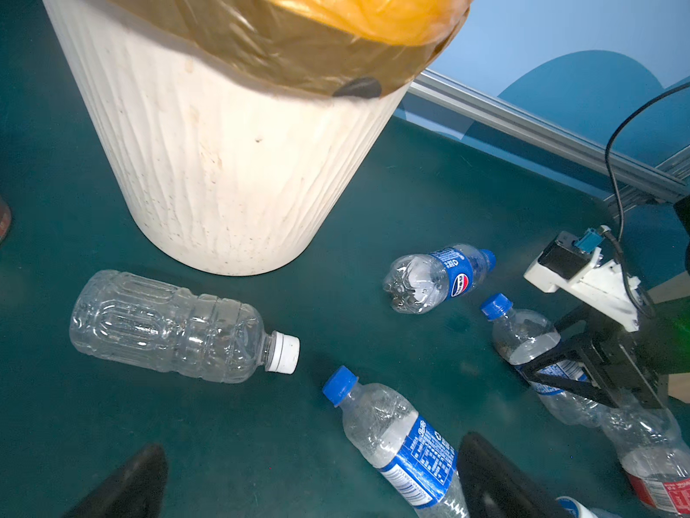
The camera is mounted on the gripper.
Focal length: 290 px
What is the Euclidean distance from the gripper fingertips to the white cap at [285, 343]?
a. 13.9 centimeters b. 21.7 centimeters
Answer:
a
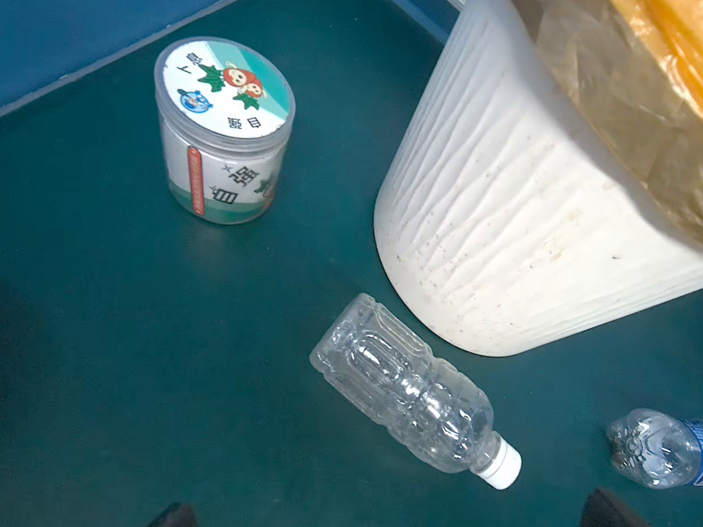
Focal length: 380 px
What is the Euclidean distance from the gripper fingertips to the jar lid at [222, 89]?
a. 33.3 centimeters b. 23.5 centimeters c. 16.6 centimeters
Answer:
b
